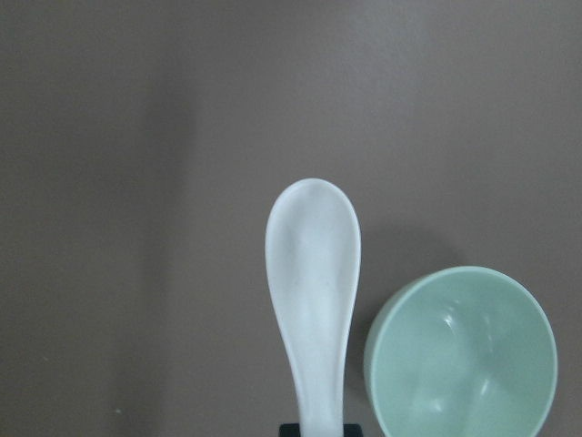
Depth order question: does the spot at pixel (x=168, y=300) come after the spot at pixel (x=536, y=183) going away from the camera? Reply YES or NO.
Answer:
NO
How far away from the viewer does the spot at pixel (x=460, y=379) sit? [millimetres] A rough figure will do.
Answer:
310 mm
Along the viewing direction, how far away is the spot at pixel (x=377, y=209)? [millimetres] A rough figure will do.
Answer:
320 mm
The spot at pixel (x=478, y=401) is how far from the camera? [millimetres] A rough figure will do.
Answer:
297 mm
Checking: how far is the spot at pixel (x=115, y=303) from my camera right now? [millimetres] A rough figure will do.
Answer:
278 mm
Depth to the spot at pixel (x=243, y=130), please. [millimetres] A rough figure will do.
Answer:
302 mm
